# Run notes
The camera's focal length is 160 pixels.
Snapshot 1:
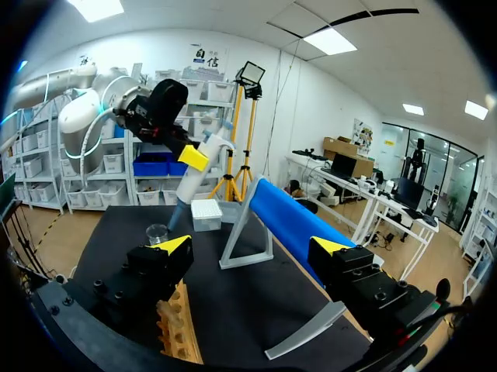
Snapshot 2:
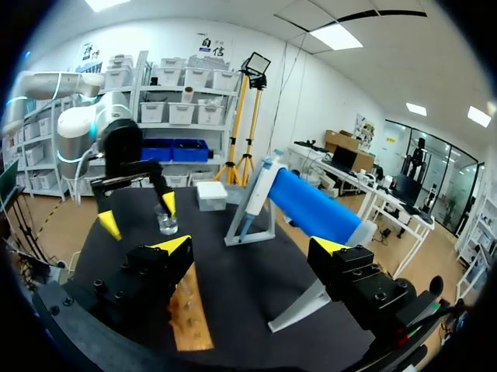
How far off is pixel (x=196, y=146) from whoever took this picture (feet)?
Around 6.5 feet.

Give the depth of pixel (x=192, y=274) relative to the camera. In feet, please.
Around 0.8 feet.

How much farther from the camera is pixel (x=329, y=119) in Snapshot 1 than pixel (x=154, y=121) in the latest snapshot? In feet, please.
5.0 feet.

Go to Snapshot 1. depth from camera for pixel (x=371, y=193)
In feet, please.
Around 4.3 feet.

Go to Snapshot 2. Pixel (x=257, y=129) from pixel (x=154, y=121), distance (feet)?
Around 5.1 feet.

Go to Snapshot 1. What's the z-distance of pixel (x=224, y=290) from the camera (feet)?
Around 1.1 feet.

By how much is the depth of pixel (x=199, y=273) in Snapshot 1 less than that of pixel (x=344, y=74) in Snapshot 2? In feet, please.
7.5 feet.

